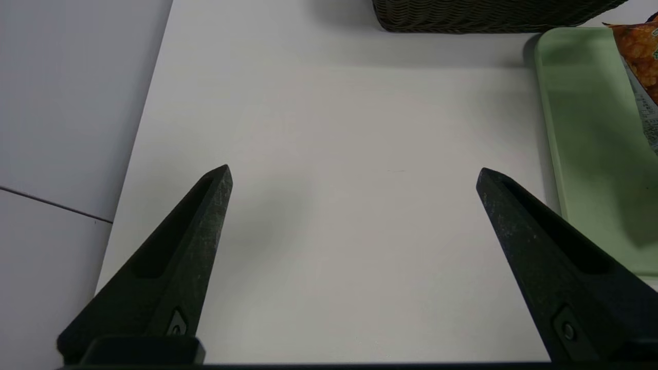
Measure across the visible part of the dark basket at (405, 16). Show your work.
True size ~ 22.8 cm
Opposite edges: (377, 16), (593, 16)
Apparent size = 593 - 377 = 216 px
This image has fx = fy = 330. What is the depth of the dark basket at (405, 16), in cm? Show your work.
Distance = focal length * true size / apparent size = 330 * 22.8 / 216 = 34.8 cm
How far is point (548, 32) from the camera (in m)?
0.36
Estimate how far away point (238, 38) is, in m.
0.39
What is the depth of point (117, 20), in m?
0.33
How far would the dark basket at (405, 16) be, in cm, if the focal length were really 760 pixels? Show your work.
Distance = focal length * true size / apparent size = 760 * 22.8 / 216 = 80.2 cm
